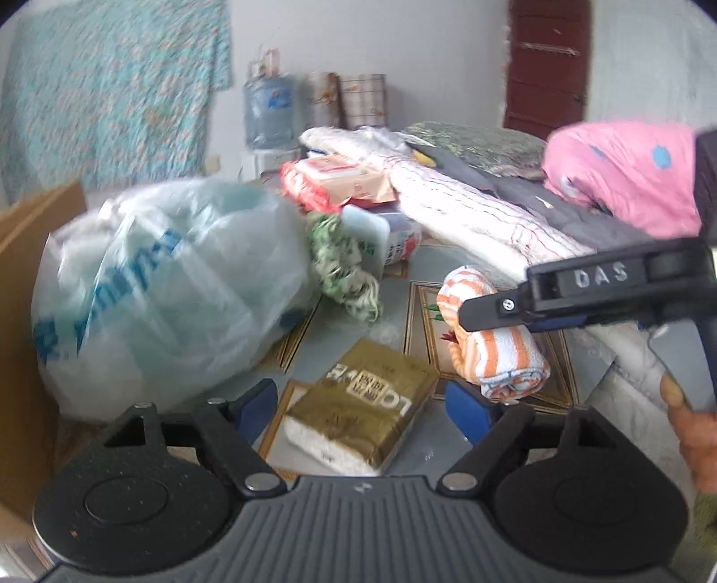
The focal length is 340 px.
**From the gold packet at [363, 403], how far is pixel [585, 167]?
A: 0.210 m B: 0.354 m C: 0.595 m**
C: 0.595 m

**Report the point-to-point distance between the patterned tabletop at [398, 268] and the plastic bag at [157, 287].
A: 0.351 m B: 0.225 m**
B: 0.225 m

**Compare the patterned tabletop at [398, 268] with pixel [442, 462]: which one is closer to the camera?
A: pixel [442, 462] B: the patterned tabletop at [398, 268]**
A: pixel [442, 462]

**Range to the gold packet at [363, 403]?
A: 0.078 m B: 0.162 m**
B: 0.162 m

**So is pixel [174, 61] further from the camera than 2 m, would you say?
A: No B: Yes**
A: No

**What's nearer the camera in this picture, pixel [209, 58] or pixel [157, 343]?
A: pixel [209, 58] B: pixel [157, 343]**
B: pixel [157, 343]

**Please compute the straight-line distance between pixel [334, 277] and pixel [174, 61].
A: 0.696 m B: 2.844 m C: 1.113 m D: 1.779 m**
D: 1.779 m

**Which is at less depth: pixel [334, 277] or the plastic bag at [157, 287]?
A: the plastic bag at [157, 287] B: pixel [334, 277]**
A: the plastic bag at [157, 287]

